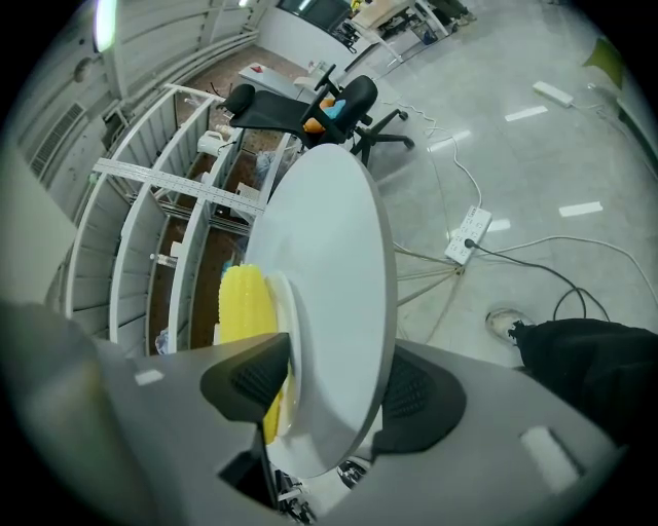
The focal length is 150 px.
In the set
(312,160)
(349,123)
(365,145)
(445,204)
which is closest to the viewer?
(312,160)

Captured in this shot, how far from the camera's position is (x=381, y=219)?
71 mm

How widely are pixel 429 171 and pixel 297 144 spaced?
1145 millimetres

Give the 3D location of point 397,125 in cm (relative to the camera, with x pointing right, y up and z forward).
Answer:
(47.2, 97.1, 85.3)

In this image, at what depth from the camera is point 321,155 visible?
0.153m

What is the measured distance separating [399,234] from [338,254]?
75.9 centimetres

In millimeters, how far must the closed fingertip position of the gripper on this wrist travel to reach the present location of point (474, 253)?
655

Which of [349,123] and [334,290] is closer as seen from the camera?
[334,290]

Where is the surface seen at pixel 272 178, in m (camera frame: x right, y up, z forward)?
(-0.465, 0.664, 1.112)

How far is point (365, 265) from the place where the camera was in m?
0.070

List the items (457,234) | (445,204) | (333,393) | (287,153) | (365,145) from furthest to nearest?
(287,153)
(365,145)
(445,204)
(457,234)
(333,393)

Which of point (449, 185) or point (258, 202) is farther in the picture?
point (258, 202)

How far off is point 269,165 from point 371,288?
5.040 ft

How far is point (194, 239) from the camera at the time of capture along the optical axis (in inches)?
33.12

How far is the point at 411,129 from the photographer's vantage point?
75.3cm

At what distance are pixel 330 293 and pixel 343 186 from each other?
0.072 metres

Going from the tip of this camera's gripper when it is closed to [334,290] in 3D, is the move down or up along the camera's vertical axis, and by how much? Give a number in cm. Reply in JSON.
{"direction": "up", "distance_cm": 3.5}

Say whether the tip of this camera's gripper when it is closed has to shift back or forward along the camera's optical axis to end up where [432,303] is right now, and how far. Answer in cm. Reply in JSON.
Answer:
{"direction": "forward", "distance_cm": 45.5}

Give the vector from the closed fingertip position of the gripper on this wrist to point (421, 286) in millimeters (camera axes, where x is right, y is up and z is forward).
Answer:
(397, -55, 513)

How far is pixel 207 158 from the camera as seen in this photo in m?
1.270

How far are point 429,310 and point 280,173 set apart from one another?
1653mm

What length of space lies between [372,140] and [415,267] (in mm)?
894

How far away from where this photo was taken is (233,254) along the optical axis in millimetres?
1046

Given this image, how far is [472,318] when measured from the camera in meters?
0.424

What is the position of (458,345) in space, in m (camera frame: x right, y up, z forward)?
(0.467, -0.312, 0.438)

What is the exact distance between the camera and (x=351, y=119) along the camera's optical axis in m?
0.634

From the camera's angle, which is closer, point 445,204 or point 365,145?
point 445,204
